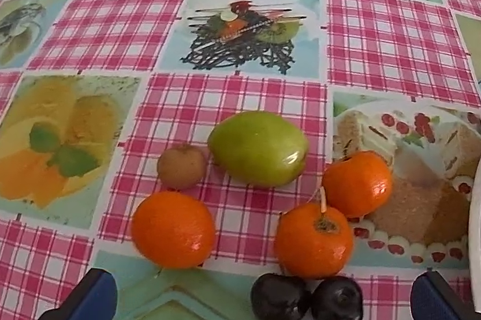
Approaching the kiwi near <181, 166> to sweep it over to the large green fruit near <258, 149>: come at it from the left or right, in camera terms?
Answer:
left
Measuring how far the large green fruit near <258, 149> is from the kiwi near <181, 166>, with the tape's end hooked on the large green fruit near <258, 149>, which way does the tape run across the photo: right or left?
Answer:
left
